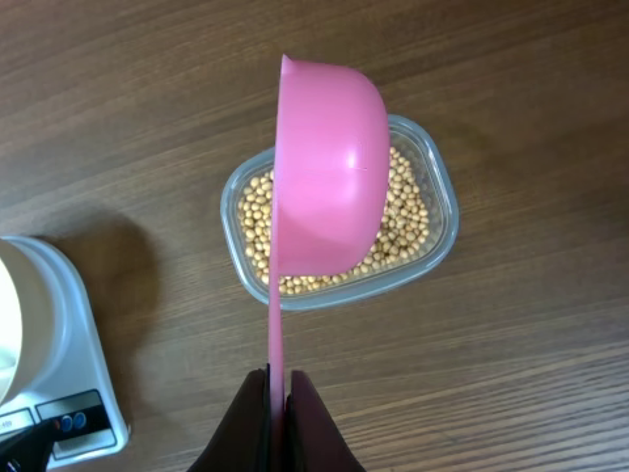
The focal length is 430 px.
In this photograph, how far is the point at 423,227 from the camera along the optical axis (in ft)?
1.081

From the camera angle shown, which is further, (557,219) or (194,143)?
(194,143)

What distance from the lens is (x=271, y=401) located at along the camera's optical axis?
79mm

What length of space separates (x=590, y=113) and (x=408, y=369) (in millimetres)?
256

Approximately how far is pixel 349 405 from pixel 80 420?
24.1 cm

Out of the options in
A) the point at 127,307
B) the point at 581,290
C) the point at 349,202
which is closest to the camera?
the point at 349,202

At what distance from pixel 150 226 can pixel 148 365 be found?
12.9 centimetres

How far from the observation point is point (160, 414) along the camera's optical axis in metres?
0.378

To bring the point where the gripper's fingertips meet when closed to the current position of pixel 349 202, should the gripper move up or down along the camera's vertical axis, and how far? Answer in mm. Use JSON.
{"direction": "up", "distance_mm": 43}

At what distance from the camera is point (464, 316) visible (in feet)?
1.185

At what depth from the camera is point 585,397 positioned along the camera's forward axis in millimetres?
351

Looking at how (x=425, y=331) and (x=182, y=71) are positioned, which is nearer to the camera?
(x=425, y=331)

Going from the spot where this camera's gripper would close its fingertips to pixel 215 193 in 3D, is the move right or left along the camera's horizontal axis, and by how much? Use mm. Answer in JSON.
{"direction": "left", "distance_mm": 83}

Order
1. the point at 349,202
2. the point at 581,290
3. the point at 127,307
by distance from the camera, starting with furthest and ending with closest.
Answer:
the point at 127,307
the point at 581,290
the point at 349,202

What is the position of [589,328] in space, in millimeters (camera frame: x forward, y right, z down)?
(353, 216, 73)

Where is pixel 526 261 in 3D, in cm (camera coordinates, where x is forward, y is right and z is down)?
(35.9, 17.1, 2.1)

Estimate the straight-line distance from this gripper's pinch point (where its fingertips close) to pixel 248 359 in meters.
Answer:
0.294

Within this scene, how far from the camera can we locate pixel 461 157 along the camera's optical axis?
1.206 feet

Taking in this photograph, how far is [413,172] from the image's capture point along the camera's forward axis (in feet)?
1.089

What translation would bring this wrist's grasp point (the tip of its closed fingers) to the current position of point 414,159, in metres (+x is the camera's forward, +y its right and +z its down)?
(0.226, 0.081, -0.091)

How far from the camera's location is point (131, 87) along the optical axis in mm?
397

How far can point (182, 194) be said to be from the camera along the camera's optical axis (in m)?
0.387

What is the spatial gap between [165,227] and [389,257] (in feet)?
0.674

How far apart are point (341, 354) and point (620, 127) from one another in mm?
291

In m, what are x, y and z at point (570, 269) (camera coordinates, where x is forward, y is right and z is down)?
(0.356, 0.204, 0.027)

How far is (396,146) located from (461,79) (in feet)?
0.335

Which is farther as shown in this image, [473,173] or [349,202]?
[473,173]
